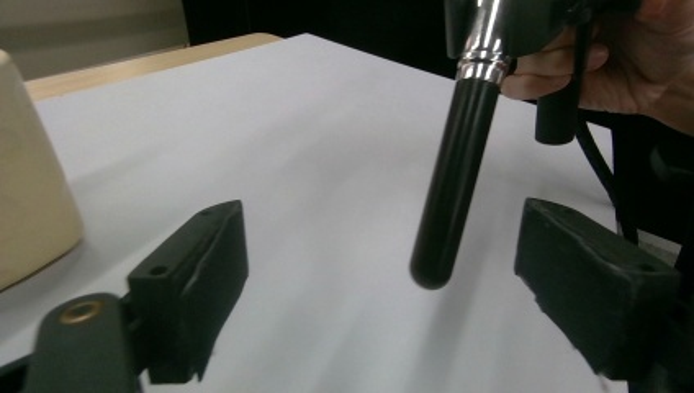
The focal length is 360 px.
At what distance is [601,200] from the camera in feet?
1.087

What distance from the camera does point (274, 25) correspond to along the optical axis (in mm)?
1331

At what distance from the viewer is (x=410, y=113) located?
42.3 cm

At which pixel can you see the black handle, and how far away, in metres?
(454,189), 0.127 metres

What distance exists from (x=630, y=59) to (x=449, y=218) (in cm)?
17.1

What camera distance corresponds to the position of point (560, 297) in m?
0.078

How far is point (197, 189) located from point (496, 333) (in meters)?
0.224

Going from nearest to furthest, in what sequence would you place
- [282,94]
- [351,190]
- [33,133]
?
[33,133] < [351,190] < [282,94]

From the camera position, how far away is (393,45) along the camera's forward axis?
41.70 inches

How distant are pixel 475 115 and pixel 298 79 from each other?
37.2 centimetres

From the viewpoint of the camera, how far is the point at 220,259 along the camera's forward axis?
7.9 cm

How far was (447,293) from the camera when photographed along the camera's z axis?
22.1cm

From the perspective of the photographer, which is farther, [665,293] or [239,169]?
[239,169]

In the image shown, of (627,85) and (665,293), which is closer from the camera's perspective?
(665,293)

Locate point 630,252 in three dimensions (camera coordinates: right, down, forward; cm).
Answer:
(5.4, 1.1, 6.7)

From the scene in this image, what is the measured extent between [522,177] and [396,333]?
22.7 centimetres

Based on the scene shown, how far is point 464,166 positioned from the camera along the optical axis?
0.126 meters

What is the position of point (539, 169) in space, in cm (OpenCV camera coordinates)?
(19.5, -2.8, 36.0)
